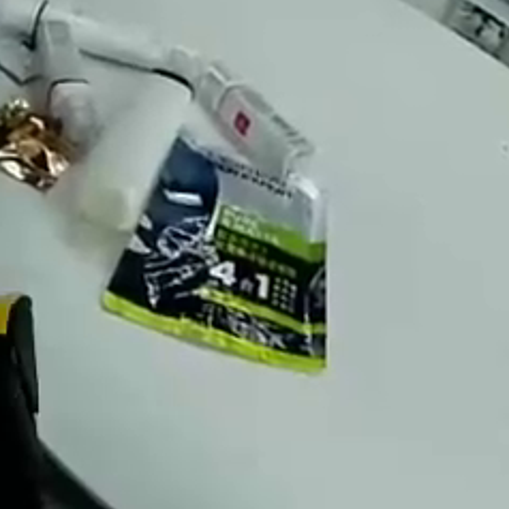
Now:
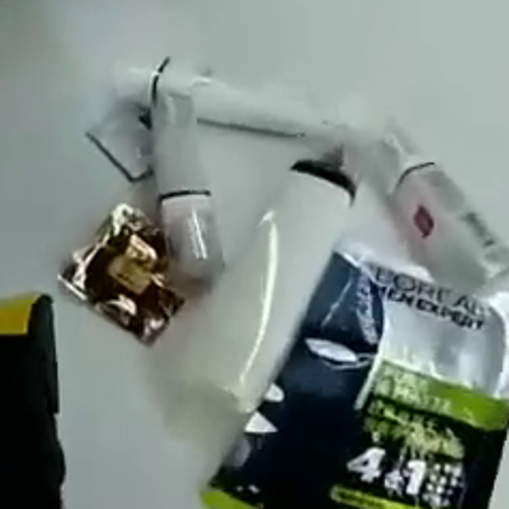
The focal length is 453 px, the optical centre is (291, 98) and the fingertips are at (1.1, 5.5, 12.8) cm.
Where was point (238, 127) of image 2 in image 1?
[100, 57]
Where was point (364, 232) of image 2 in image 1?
[197, 129]
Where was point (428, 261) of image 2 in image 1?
[246, 152]
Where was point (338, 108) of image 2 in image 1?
[178, 47]
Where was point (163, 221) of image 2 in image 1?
[52, 104]
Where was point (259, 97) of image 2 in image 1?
[121, 35]
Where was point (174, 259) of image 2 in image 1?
[62, 130]
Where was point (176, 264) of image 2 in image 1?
[63, 133]
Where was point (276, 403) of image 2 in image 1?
[148, 229]
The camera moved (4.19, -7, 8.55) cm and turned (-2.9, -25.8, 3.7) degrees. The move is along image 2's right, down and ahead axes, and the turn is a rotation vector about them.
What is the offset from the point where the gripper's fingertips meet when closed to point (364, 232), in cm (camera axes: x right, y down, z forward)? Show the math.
In image 1: (197, 129)
Lens distortion: small
Corrected for the turn = (197, 129) rotated by (2.9, 25.8, -3.7) degrees = (406, 105)
Shift in y = 105 − 232 = -127 px
Pixels from centre = 105 − 98 = 7 px
Depth = (focal length × move down − pixels from centre × move ahead) ÷ shift = (453 × (-7) − 7 × 8.55) ÷ (-127) = (-3171 − 59.85) ÷ (-127) = -3230.85 ÷ (-127) = 25.4 cm
Right of the camera ≈ 4.3 cm
Down from the camera ≈ 7.8 cm
Offset = (right, down, depth) − fingertips = (4.3, 7.8, 25.4) − (1.1, 5.5, 12.8) = (3.2, 2.3, 12.6) cm
Is that point where the fingertips would close? no
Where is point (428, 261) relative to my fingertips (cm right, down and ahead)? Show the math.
In image 1: (246, 152)
Lens distortion: too large to triangulate
Depth ≈ 23.0 cm
Right of the camera ≈ 7.6 cm
Down from the camera ≈ 9.0 cm
Offset = (right, down, depth) − fingertips = (7.6, 9.0, 23.0) − (1.1, 5.5, 12.8) = (6.5, 3.5, 10.2) cm
Is that point where the fingertips would close? no
